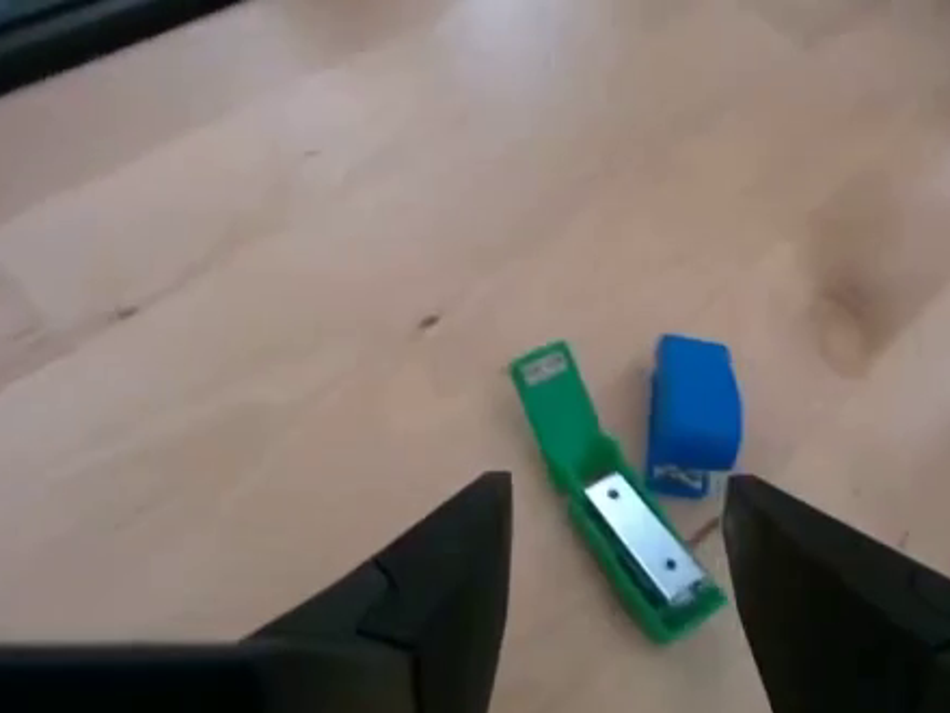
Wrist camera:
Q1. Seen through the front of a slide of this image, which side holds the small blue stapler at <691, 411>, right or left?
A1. right

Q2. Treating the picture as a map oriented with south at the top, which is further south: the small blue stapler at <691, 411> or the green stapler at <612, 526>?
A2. the small blue stapler

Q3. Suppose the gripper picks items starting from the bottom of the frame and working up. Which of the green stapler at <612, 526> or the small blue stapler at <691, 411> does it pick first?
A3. the green stapler

